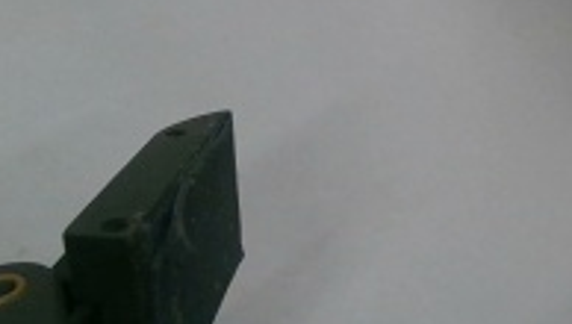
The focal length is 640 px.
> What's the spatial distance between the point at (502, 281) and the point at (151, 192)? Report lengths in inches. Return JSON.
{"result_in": 4.9}
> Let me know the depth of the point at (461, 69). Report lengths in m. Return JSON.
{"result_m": 0.206}
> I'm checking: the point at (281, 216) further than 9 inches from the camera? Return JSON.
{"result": false}
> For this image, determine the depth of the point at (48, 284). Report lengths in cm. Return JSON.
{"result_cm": 7.2}
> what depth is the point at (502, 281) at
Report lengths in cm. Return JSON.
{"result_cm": 17.2}
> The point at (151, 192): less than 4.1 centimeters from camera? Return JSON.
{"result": false}
